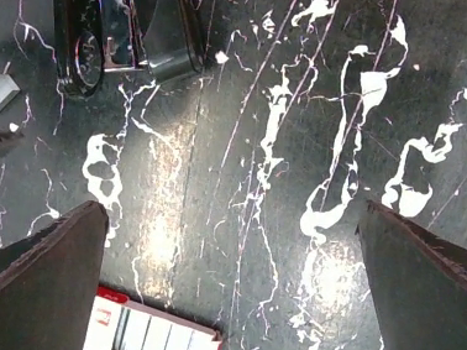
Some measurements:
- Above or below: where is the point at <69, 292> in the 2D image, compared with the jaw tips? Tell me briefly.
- In the 2D image, the point at <69, 292> is below the jaw tips.
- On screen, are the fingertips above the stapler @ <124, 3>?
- No.
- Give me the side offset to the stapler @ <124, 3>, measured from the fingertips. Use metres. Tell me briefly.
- 0.055 m to the left, approximately.
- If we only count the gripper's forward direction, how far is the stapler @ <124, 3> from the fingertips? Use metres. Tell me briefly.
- 0.132 m forward.
